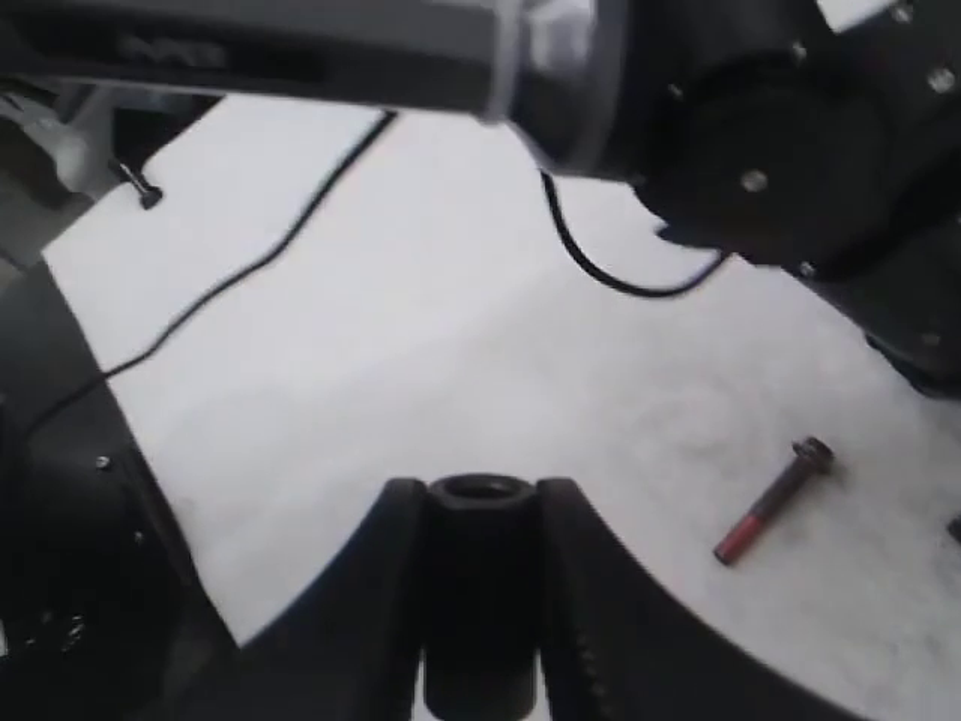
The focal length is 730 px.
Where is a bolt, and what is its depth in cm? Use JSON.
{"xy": [813, 461], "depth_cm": 35.2}
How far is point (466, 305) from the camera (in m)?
0.486
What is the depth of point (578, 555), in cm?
9.1
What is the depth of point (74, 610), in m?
0.475
